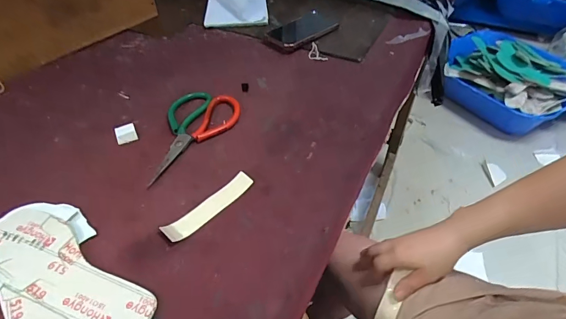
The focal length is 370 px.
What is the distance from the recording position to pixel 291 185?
47.0 cm

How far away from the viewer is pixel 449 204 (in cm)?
131.7

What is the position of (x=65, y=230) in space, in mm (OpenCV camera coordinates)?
(-239, 77, 414)

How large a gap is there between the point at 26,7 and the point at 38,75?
0.110 meters

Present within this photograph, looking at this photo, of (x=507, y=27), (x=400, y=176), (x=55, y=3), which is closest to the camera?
(x=55, y=3)

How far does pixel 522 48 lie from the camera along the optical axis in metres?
1.563

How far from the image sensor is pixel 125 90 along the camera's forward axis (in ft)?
2.052

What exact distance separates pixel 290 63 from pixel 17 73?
46.6cm

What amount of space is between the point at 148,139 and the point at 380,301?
1.281 feet

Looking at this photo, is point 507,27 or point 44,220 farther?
point 507,27

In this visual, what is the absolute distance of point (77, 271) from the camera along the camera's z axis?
38.0cm

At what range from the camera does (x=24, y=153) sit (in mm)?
539

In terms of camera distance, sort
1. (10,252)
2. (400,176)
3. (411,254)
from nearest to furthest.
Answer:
1. (10,252)
2. (411,254)
3. (400,176)

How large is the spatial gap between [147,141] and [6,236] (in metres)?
0.198

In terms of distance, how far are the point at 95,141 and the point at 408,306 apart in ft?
1.567

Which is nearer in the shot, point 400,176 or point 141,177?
point 141,177

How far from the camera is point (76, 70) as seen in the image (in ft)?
2.148

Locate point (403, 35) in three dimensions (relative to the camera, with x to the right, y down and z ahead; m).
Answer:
(0.239, -0.246, 0.738)

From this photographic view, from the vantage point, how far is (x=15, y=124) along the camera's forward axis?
22.86 inches

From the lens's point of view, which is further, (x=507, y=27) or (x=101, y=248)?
(x=507, y=27)

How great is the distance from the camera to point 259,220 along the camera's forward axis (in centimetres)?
43.5

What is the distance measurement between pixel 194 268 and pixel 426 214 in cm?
107.7

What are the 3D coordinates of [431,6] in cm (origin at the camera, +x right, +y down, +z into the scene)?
(32.0, -32.9, 80.0)
